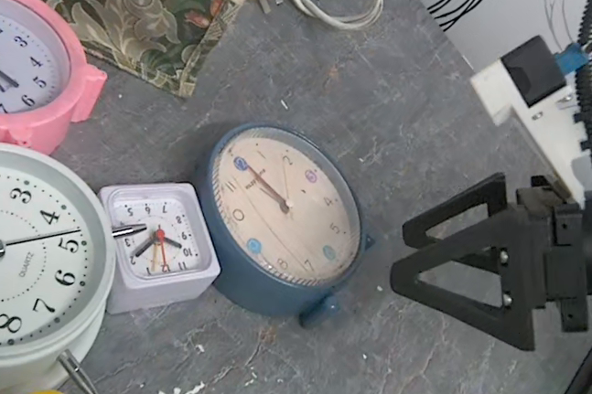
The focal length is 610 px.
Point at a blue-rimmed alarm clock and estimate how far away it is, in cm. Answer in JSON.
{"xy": [288, 234], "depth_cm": 40.0}
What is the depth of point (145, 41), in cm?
43.1
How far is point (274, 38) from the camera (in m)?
0.564
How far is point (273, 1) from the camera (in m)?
0.592
